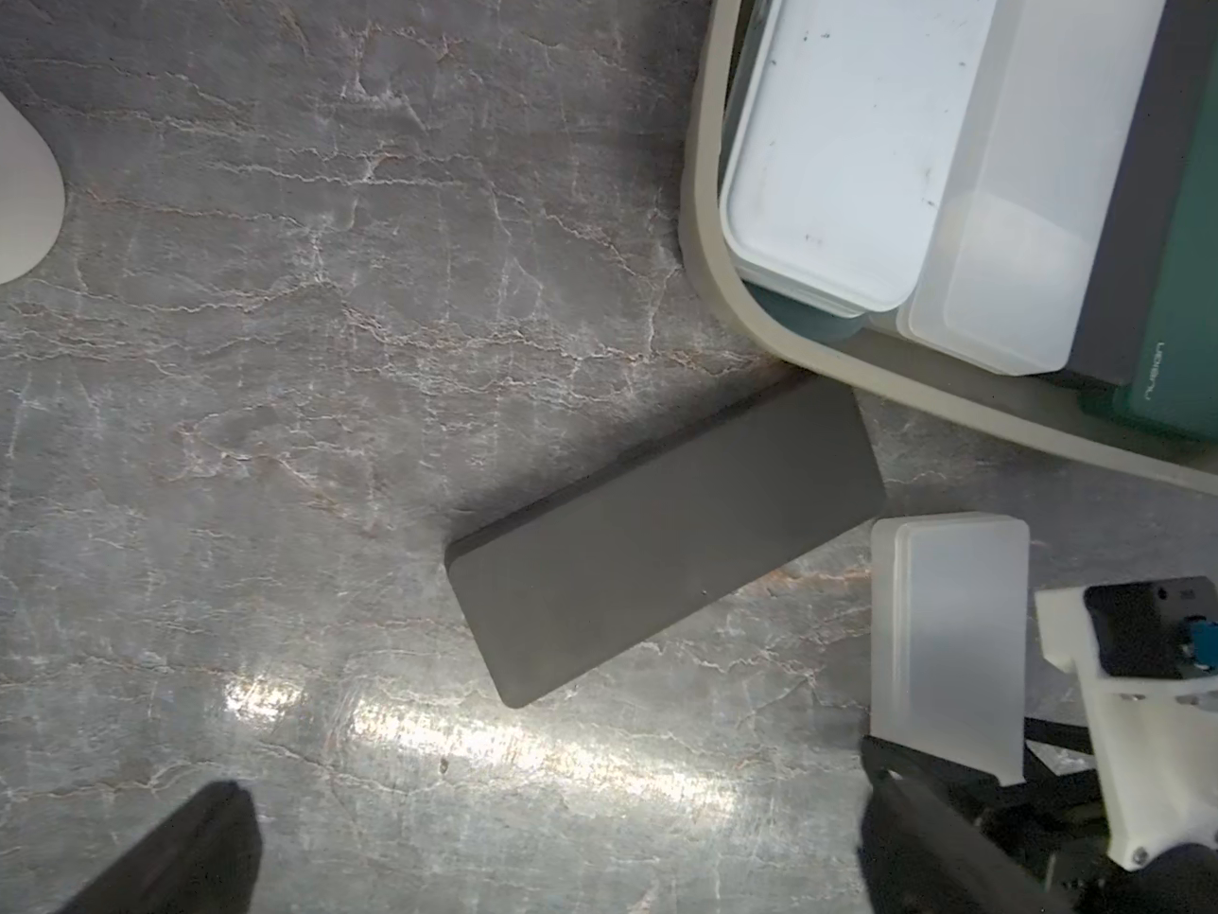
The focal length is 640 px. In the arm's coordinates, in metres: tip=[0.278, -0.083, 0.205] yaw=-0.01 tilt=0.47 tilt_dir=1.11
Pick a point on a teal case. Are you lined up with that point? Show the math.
Teal case: at (1186, 396)
Where the gripper would land: (454, 564)
Gap right in the picture ≈ 0.363 m
Gap up in the picture ≈ 0.065 m
Picture right, in the arm's axes = (cos(yaw), sin(yaw)) = (cos(-0.01), sin(-0.01)) = (1.000, -0.010)
Picture up, in the arm's axes = (-sin(yaw), cos(yaw)) = (0.010, 1.000)
Move = gap right * picture right + gap up * picture up = 0.363 * (1.000, -0.010) + 0.065 * (0.010, 1.000) = (0.364, 0.061) m
Goal = tip + move = (0.278, -0.083) + (0.364, 0.061) = (0.642, -0.022) m
Length of the move = sqrt(0.364^2 + 0.061^2) = 0.369 m
Lined up (within 0.02 m)? 0.369 >= 0.02, so no
